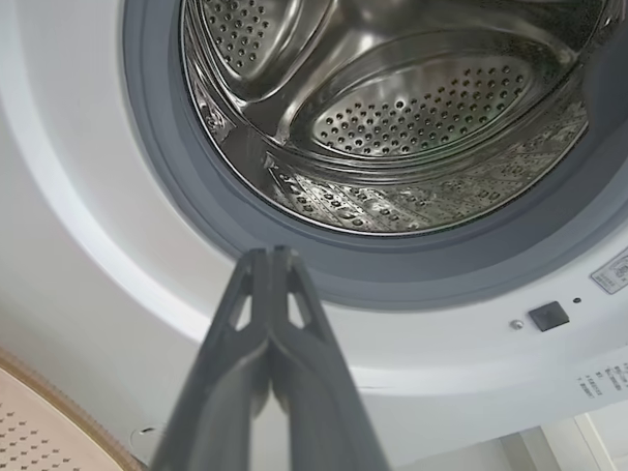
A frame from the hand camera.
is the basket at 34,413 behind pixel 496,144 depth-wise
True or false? false
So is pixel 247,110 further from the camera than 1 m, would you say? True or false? false
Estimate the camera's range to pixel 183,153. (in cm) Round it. about 35 cm
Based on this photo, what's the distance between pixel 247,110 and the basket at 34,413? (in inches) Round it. about 19 in
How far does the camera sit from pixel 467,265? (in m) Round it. about 0.39 m
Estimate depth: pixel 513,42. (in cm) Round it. about 66 cm
